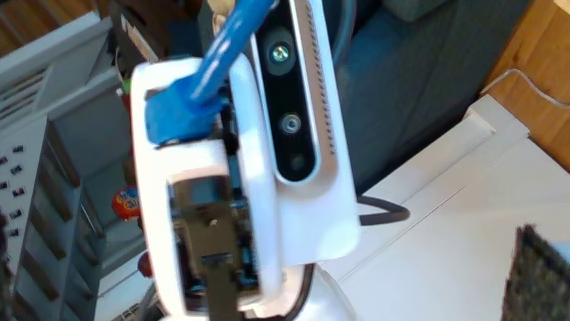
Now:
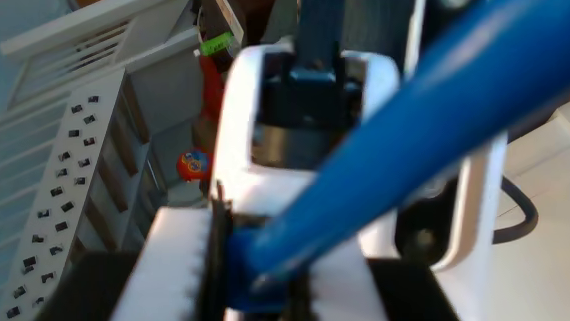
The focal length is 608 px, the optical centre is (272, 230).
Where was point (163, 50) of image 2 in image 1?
[84, 93]
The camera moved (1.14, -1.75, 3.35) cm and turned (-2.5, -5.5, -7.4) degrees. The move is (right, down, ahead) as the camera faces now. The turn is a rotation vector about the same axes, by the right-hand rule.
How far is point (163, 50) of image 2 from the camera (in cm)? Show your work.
Match in image 1: (84, 93)
Lens distortion: small
With the camera's turn undone = (84, 93) rotated by (2.5, 5.5, 7.4) degrees = (165, 49)
Parallax in x = 165 - 163 = 2 px, too small to triangulate
Depth: about 315.7 cm
